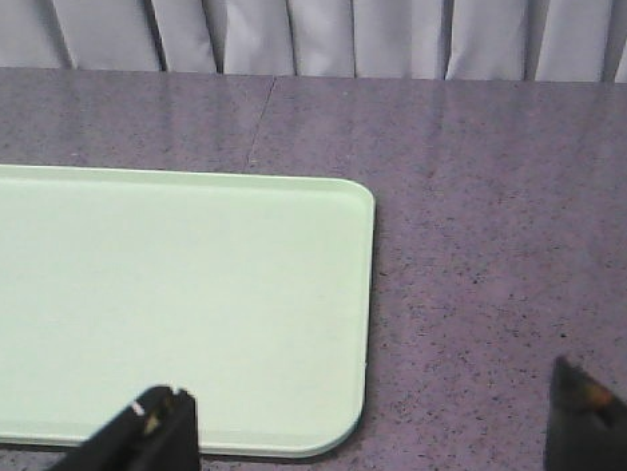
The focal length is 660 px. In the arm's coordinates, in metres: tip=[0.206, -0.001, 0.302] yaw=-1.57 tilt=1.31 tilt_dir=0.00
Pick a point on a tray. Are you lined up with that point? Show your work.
Tray: pixel (88, 285)
Where the gripper would land if it went straight down: below the image
Gap right in the image ≈ -0.185 m
Gap up in the image ≈ 0.268 m
Image right, in the arm's axes = (cos(yaw), sin(yaw)) = (cos(-1.57), sin(-1.57)) = (0.001, -1.000)
Image up, in the arm's axes = (-sin(yaw), cos(yaw)) = (1.000, 0.001)
Move = gap right × image right + gap up × image up = -0.185 × (0.001, -1.000) + 0.268 × (1.000, 0.001) = (0.268, 0.185) m
Target = tip + move = (0.206, -0.001) + (0.268, 0.185) = (0.474, 0.184) m
Length of the move = √(0.268² + 0.185²) = 0.326 m
Lined up (within 0.02 m)? 0.326 ≥ 0.02, so no
